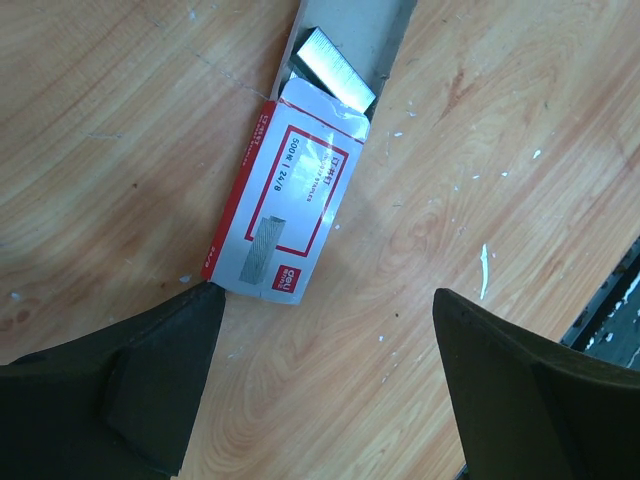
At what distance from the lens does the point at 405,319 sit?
0.667ft

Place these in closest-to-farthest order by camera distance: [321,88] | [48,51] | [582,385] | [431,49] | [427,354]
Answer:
[582,385] → [48,51] → [321,88] → [431,49] → [427,354]

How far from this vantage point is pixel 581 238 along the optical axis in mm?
258

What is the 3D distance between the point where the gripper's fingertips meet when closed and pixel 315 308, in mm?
29

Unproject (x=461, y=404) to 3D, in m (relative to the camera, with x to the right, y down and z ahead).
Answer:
(0.040, 0.047, 0.114)

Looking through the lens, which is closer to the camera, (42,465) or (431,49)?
(42,465)

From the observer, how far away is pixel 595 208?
10.10 inches

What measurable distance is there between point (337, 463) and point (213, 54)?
20.3 centimetres

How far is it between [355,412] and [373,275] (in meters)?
0.08

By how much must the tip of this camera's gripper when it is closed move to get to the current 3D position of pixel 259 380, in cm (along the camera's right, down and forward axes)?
(-2.9, 4.2, 2.3)

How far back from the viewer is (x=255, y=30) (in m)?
0.13

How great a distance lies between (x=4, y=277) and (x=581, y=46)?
281mm

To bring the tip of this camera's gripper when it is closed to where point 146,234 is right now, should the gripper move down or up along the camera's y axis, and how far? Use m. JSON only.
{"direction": "up", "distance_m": 0.022}

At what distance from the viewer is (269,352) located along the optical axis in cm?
17.1

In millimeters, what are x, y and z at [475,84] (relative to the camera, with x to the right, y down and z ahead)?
(71, -75, 184)

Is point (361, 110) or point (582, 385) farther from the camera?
point (361, 110)

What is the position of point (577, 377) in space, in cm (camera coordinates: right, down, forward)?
(4.2, 2.3, 6.5)

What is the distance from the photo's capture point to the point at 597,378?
67 millimetres

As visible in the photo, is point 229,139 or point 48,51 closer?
point 48,51

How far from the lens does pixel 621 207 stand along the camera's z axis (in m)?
0.27

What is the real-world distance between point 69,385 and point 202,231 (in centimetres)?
8.5

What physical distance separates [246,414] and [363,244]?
9.3 centimetres

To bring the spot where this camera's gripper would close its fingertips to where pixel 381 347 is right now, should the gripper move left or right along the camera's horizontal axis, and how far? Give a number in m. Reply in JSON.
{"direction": "right", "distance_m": 0.029}

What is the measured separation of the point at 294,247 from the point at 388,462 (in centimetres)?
15.9

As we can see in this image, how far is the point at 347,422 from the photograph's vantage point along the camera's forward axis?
204 millimetres

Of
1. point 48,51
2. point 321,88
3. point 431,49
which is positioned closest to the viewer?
point 48,51

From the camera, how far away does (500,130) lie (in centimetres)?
19.9
